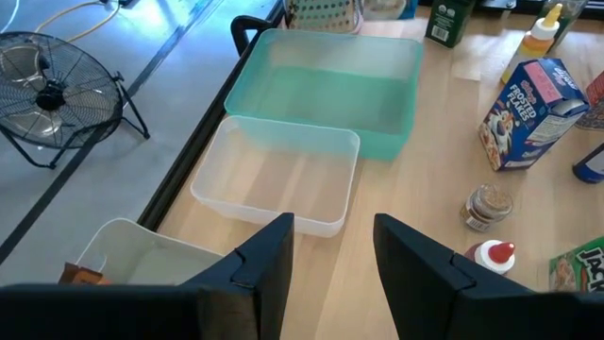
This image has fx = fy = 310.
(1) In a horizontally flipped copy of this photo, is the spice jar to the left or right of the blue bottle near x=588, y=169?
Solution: right
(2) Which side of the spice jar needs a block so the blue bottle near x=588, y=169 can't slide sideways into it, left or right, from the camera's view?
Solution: right
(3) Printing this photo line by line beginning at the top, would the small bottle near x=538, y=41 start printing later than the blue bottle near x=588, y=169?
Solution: no
